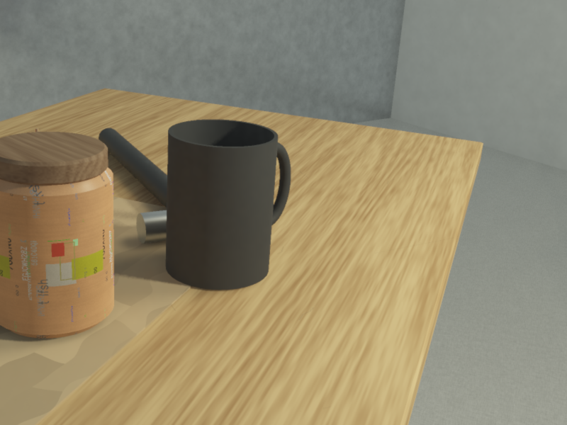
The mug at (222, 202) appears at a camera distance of 56.0 centimeters.
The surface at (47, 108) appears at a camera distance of 109.4 centimeters.
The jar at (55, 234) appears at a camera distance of 47.0 centimeters.
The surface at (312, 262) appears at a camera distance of 65.1 centimeters.
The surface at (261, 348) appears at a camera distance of 51.1 centimeters.
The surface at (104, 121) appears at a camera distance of 104.9 centimeters.
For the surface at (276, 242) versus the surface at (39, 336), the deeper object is the surface at (276, 242).
